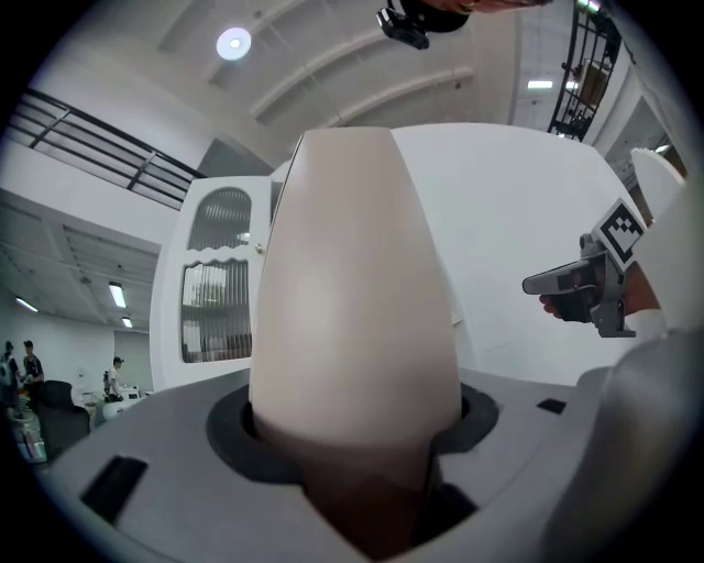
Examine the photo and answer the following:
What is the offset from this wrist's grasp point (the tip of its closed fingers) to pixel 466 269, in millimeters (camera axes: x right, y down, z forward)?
(598, -104, 680)

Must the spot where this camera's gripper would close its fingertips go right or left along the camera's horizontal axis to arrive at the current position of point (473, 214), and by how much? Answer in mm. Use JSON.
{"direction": "right", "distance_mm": 683}

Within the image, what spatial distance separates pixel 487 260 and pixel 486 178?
1.800ft

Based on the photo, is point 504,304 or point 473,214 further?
point 473,214

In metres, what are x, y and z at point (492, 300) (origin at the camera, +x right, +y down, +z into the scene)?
(0.706, 0.109, 0.701)

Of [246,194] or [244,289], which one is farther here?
[246,194]

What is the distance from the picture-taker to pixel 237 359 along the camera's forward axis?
0.999 ft

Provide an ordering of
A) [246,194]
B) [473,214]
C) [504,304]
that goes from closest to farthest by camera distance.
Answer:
[246,194], [504,304], [473,214]

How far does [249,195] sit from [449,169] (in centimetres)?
119.7

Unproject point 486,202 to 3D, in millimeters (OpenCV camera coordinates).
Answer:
(778, -450, 769)

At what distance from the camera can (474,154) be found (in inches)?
33.29

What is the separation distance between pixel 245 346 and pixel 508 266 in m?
1.122

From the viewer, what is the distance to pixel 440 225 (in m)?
0.897

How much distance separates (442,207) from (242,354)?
1.169 m

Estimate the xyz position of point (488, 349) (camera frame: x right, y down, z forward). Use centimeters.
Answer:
(68.1, 35.3, 66.5)

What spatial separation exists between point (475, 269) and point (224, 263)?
1.060m

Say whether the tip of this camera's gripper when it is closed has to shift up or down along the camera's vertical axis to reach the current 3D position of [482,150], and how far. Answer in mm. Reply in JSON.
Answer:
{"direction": "up", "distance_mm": 976}

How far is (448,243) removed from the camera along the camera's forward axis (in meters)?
0.859

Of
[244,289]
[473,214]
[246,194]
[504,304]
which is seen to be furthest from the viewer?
[473,214]

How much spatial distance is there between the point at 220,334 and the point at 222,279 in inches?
5.34

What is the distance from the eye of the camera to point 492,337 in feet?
2.202

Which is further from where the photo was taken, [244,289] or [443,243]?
[443,243]

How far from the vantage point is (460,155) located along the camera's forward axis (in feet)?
2.949

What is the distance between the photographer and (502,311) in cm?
66.4

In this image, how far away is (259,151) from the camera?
273.1 centimetres

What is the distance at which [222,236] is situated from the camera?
1.269 feet

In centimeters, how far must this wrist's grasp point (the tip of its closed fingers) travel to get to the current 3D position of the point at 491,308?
91.3
